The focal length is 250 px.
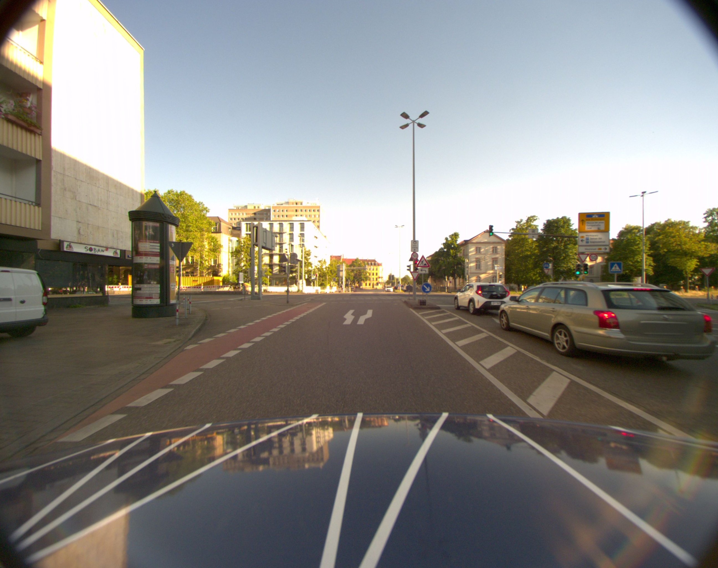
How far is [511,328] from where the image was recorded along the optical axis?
7305mm

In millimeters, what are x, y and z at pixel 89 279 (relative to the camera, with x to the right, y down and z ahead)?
(-16003, -443, 14866)

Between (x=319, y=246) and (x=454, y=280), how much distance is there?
40782mm

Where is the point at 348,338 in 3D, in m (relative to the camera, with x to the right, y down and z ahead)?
(-0.37, 1.53, 7.46)

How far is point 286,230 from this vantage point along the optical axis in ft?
218

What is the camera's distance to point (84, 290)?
1545 centimetres

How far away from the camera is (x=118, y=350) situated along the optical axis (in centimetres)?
630

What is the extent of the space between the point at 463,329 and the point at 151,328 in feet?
35.5

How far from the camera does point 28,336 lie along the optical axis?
655 centimetres

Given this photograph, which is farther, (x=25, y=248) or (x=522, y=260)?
(x=522, y=260)

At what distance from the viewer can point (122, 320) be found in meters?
10.5

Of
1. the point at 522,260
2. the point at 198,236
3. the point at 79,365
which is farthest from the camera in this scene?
the point at 522,260

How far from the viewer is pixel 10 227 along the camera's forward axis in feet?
29.5

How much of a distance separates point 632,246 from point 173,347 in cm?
7616

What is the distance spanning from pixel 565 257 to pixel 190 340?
66.1m

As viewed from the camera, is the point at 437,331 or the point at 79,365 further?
the point at 437,331

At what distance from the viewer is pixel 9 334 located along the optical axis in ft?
19.1

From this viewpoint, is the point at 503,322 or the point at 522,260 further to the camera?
the point at 522,260

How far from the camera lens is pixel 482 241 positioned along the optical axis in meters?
64.2

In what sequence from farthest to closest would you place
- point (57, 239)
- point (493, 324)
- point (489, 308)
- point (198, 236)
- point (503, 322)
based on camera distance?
point (198, 236), point (57, 239), point (489, 308), point (493, 324), point (503, 322)

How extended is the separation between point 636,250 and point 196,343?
75876mm

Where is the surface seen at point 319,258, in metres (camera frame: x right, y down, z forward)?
(-12.57, -8.48, 76.88)

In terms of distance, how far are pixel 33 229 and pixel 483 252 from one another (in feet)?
231
